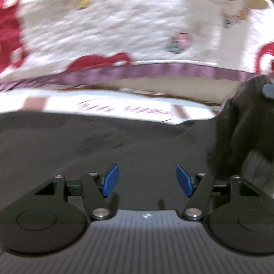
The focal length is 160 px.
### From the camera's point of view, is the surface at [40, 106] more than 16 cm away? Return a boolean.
True

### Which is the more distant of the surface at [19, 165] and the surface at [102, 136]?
The surface at [102, 136] sits farther back.

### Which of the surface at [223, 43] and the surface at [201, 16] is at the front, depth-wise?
It's the surface at [201, 16].

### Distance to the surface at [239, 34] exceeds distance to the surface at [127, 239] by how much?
Just about 32 cm.

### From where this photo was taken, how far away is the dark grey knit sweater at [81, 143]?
It's roughly 35 cm from the lens.

